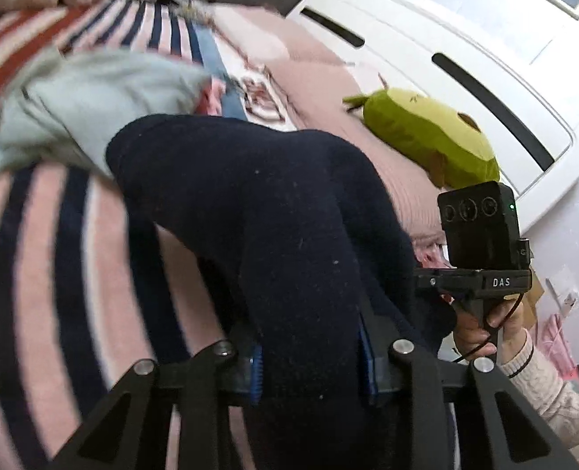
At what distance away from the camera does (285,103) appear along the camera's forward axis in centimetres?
61.2

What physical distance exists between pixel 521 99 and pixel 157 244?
934 millimetres

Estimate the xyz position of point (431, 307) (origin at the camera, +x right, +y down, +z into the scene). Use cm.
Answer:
(11.4, 6.0, 19.3)

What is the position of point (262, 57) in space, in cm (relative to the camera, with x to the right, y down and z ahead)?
(-9.8, -55.4, 71.9)

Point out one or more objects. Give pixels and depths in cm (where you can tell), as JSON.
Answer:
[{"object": "cream knit sleeve", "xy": [571, 405]}, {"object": "dark navy garment", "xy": [270, 214], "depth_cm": 10.4}, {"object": "white headboard", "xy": [469, 73], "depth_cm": 60.1}, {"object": "green plush toy", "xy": [425, 135], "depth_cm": 48.9}]

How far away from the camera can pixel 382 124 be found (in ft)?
1.776

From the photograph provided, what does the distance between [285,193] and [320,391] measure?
2.93 inches

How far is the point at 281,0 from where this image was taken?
1.063m

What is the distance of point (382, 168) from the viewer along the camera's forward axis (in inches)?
18.26

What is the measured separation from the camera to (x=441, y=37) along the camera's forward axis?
644 millimetres

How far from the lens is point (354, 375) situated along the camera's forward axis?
3.18 inches

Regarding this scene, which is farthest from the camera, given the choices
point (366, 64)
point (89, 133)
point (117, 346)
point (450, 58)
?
point (366, 64)

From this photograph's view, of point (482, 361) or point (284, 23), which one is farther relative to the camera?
point (284, 23)

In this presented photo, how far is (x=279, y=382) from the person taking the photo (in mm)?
81

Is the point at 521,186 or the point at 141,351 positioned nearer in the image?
the point at 141,351

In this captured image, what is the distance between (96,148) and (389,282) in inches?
10.98

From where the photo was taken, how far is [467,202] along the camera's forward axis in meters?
0.227

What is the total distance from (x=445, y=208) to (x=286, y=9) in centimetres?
149.4
